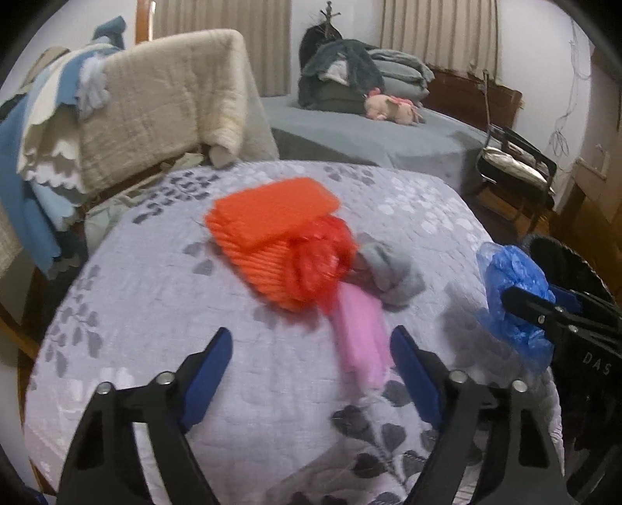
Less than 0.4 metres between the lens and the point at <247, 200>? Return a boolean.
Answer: True
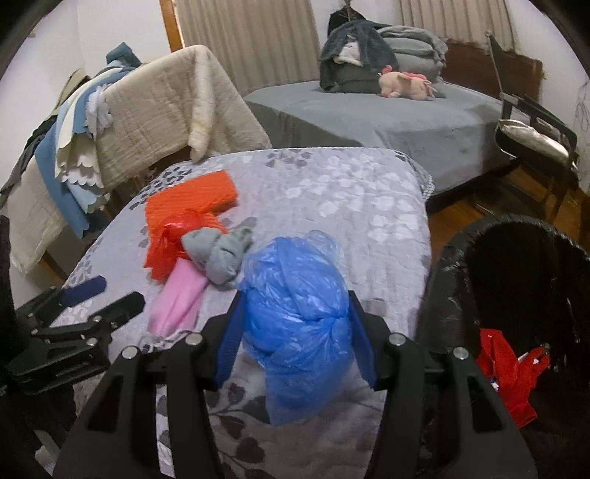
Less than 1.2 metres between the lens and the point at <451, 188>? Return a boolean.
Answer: True
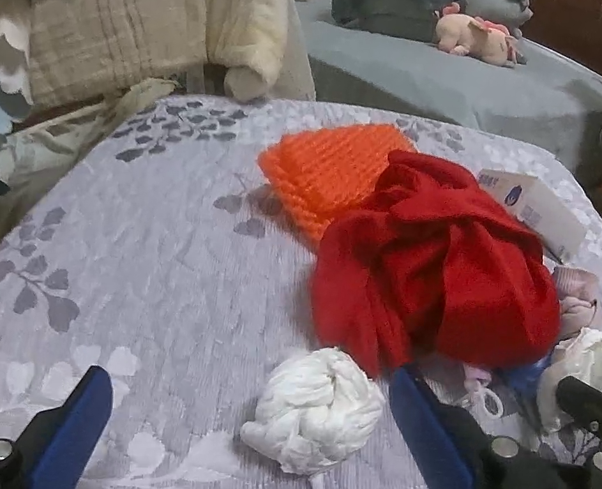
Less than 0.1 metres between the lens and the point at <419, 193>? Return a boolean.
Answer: False
